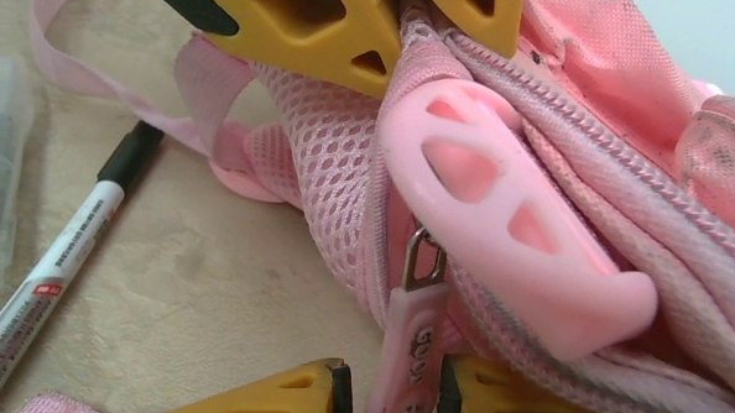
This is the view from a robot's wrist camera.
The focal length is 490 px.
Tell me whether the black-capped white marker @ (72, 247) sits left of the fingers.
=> yes
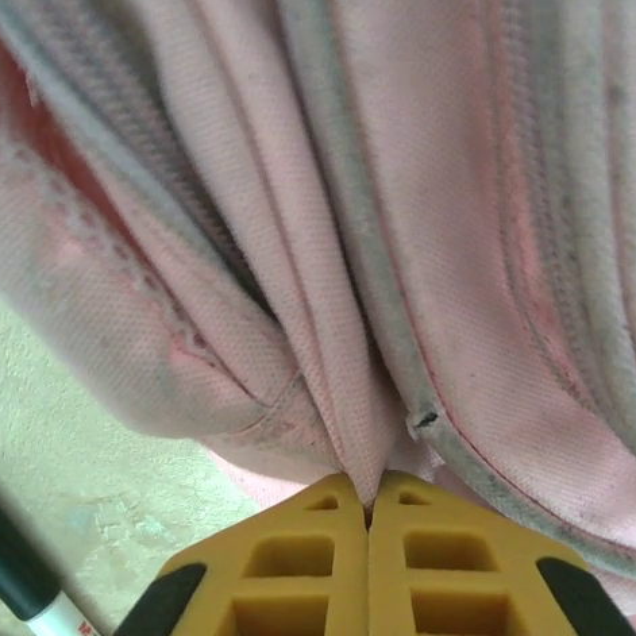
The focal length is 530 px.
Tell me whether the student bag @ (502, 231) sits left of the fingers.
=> no
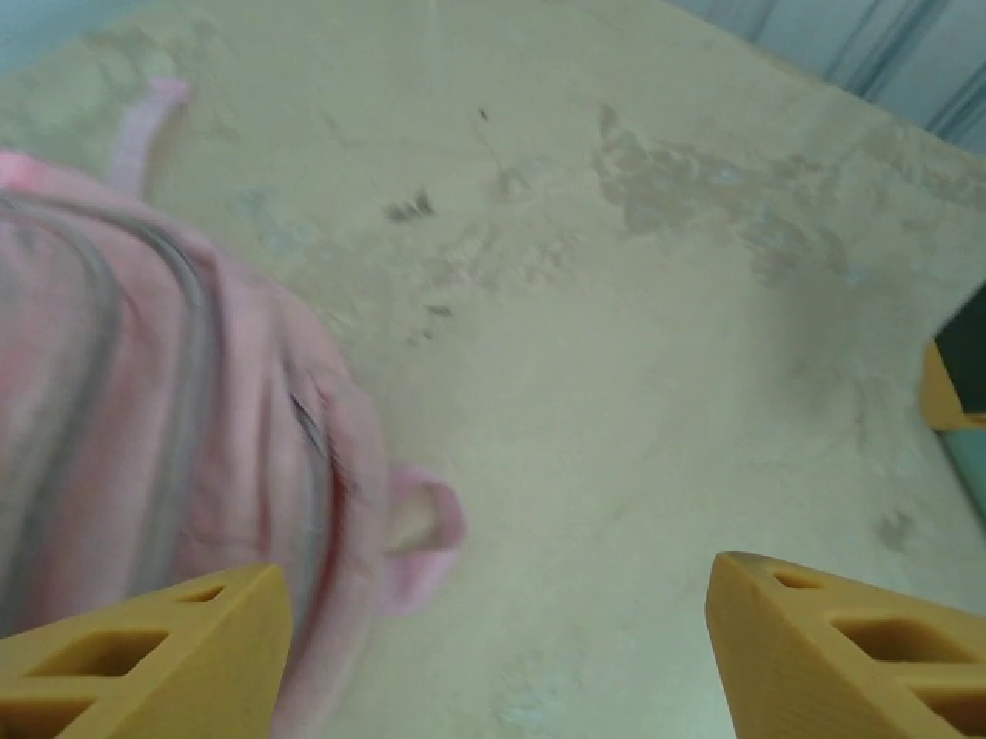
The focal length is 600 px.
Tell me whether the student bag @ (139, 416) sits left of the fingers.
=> yes
